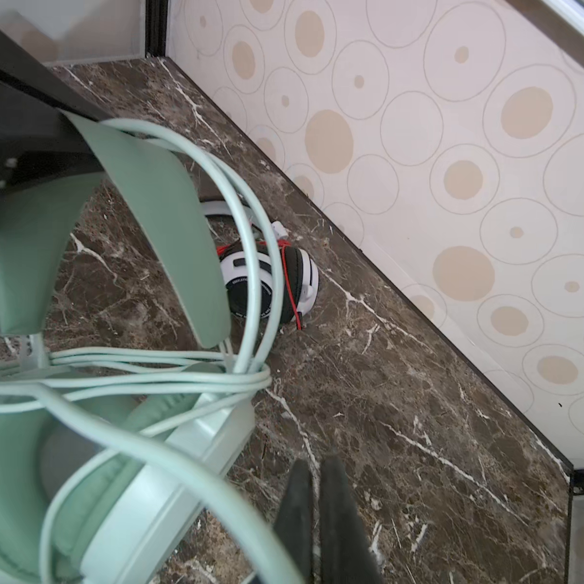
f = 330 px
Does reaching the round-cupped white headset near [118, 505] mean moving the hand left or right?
Left
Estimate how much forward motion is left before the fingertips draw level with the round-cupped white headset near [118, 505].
2.0 centimeters
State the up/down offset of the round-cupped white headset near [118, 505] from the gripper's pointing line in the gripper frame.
4.5 centimeters down
